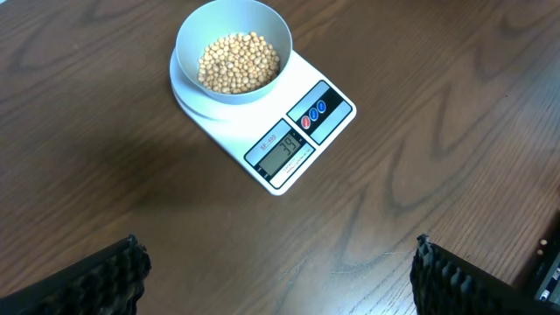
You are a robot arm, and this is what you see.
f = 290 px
> Does aligning the hand with the bowl at (224, 17) involve moving right? Reply YES or NO.
NO
> The gripper tips — how far from the display at (289, 145), in inches? Answer in a sentence.
Distance from the claw tips to the display at (289, 145) is estimated at 9.6 inches.
> How far must I push the gripper forward so the fingertips line up with the scale at (275, 132), in inches? Answer in a sentence.
Ignoring sideways offset, the scale at (275, 132) is ahead of the fingertips along the gripper's pointing direction by 9.6 inches.
> What is the projected distance from the fingertips to the bowl at (224, 17) along the approach direction, in inches? Answer in a sentence.
Along the gripper's pointing direction, the bowl at (224, 17) lies ahead of the fingertips by 11.4 inches.
> How far across, left or right, is the scale at (275, 132) from the jaws, in inches? Answer in a sentence.
The lateral shift required before the jaws line up with the scale at (275, 132) is 0.3 inches to the left.
